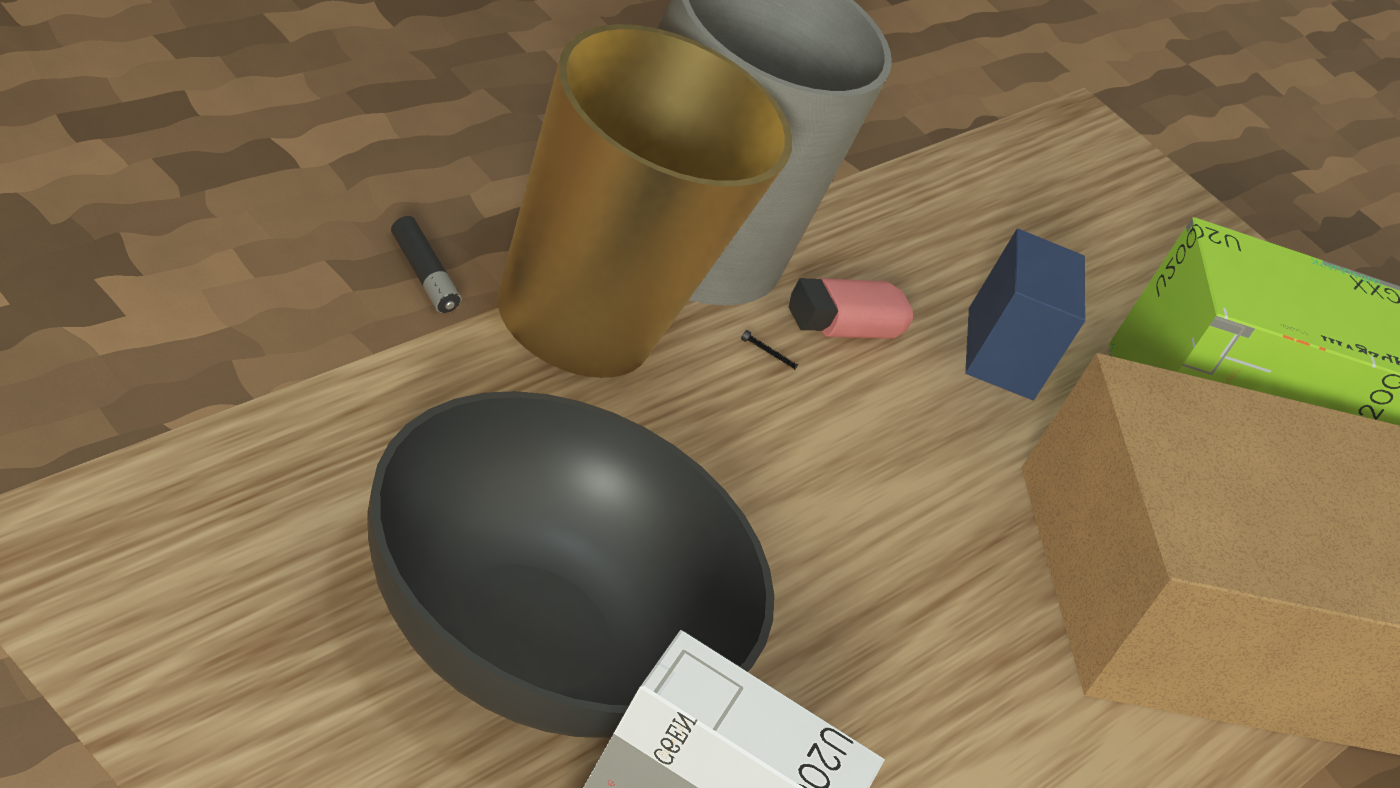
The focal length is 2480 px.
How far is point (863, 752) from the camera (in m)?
0.72
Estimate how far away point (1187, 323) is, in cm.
102.2
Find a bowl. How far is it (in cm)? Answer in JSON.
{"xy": [558, 556], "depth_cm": 85.9}
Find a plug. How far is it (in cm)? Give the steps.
Pixel: (850, 308)
Edge pixels: (789, 306), (912, 310)
Apparent size = sqrt((912 - 789)^2 + (310 - 306)^2) = 123 px
True size: about 5.2 cm
Depth = focal length * true size / apparent size = 2480 * 5.2 / 123 = 104.8 cm
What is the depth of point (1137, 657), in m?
0.91
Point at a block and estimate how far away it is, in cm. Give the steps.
Pixel: (1026, 314)
Edge pixels: (997, 386), (1055, 244)
Apparent size = sqrt((1055 - 997)^2 + (386 - 244)^2) = 153 px
True size: about 6.5 cm
Depth = focal length * true size / apparent size = 2480 * 6.5 / 153 = 105.4 cm
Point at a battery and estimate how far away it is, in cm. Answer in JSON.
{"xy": [426, 264], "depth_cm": 93.9}
